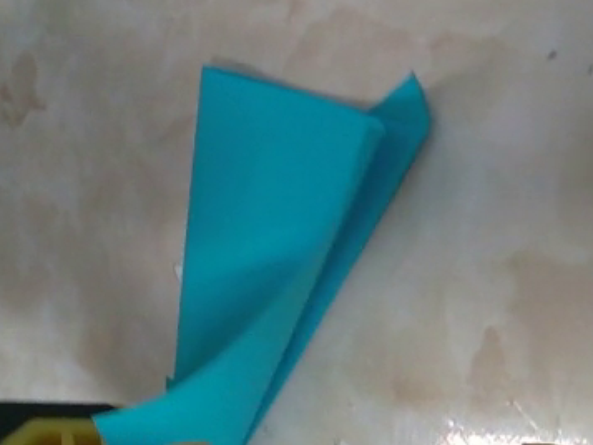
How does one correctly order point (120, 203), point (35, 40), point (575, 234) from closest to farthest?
point (575, 234), point (120, 203), point (35, 40)

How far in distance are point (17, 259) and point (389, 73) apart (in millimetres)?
228

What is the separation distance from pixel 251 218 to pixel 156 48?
6.8 cm

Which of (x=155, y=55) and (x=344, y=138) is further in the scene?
(x=155, y=55)

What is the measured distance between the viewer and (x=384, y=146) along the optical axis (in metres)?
0.153

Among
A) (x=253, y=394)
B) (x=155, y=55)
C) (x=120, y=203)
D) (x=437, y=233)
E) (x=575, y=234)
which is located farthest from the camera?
(x=120, y=203)

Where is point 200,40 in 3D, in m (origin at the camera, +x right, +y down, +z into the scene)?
(-0.028, -0.054, 0.199)

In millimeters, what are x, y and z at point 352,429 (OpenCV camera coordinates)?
(15, 55, 172)

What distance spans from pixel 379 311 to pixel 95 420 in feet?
0.304

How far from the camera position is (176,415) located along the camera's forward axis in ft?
0.631

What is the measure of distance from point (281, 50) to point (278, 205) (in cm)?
4.1

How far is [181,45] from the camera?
0.206 meters

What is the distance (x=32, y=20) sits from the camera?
0.905ft

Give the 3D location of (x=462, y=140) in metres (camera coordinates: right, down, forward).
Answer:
(0.036, -0.018, 0.138)

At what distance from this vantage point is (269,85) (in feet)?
0.588

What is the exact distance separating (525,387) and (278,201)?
0.082 m

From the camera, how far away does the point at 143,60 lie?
222 millimetres

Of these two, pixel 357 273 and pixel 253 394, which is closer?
pixel 357 273

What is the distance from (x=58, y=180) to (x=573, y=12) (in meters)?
0.217

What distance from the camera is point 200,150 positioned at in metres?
0.205

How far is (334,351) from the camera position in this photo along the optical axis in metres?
0.174

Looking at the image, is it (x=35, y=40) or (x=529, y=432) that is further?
(x=35, y=40)

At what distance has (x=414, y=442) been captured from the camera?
0.516ft
